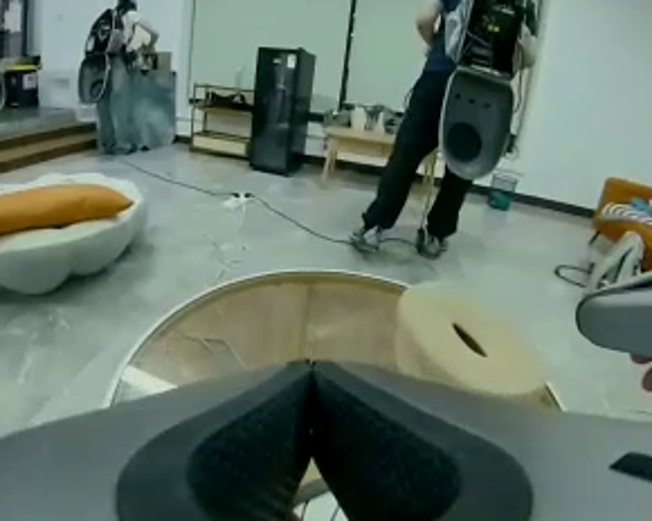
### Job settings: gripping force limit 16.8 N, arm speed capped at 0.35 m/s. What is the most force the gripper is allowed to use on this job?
The gripping force is limited to 16.8 N.

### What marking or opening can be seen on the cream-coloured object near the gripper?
It has a dark, narrow slot-like opening on its face.

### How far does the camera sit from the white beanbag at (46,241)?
About 0.90 metres.

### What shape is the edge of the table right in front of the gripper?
The table's edge is curved, like part of a circle.

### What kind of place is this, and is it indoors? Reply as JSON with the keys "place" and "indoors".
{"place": "large room", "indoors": true}

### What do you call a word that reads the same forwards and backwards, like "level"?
A word like that is called a palindrome.

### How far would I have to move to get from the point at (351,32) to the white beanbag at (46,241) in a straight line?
About 3.13 metres.

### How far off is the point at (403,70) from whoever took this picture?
About 2.93 metres.

